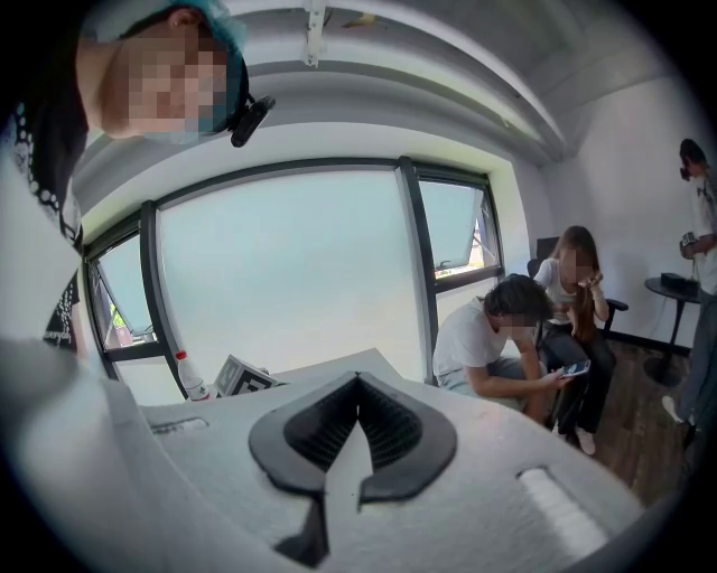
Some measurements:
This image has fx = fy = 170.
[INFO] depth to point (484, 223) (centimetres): 131
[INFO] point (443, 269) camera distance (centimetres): 142
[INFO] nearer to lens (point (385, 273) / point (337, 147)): point (337, 147)
